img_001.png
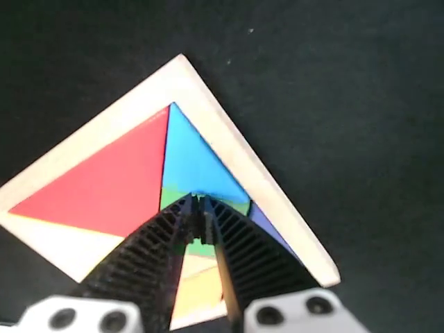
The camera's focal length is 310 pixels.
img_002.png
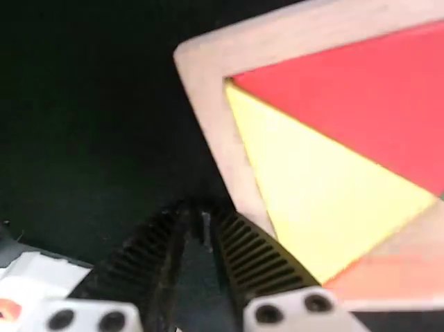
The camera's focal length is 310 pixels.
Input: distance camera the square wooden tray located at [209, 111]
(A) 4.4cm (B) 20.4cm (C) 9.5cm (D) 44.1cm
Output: (C)
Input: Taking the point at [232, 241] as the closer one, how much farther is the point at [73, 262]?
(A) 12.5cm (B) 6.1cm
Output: (B)
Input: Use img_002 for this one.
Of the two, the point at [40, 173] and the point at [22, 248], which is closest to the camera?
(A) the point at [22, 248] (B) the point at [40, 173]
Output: (B)
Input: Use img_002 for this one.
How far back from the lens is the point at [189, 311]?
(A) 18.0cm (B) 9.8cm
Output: (A)
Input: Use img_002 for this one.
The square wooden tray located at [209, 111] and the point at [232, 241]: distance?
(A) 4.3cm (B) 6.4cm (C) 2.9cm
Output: (A)
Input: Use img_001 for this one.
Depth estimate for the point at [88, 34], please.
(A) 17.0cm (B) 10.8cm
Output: (B)
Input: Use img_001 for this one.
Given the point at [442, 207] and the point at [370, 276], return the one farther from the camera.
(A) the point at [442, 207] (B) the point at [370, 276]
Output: (B)
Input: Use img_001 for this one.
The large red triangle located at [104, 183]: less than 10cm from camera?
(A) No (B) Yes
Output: (A)
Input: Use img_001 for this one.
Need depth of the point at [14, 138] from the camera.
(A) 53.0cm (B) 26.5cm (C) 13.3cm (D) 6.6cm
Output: (C)
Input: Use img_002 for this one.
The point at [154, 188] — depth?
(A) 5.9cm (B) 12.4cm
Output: (B)
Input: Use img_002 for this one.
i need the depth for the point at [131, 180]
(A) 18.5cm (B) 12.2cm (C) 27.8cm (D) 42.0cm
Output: (B)
